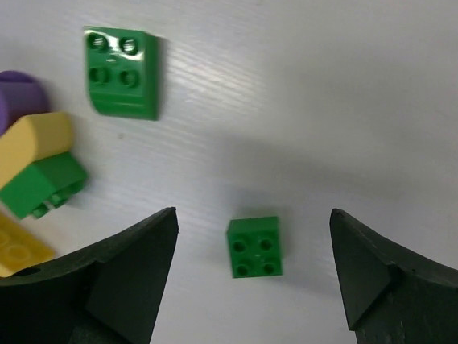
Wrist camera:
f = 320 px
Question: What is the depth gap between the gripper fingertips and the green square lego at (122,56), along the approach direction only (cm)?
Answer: 6.9

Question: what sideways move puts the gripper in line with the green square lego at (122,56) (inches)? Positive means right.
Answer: -2.7

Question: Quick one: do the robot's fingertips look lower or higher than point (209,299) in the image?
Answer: higher

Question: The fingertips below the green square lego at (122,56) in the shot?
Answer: yes

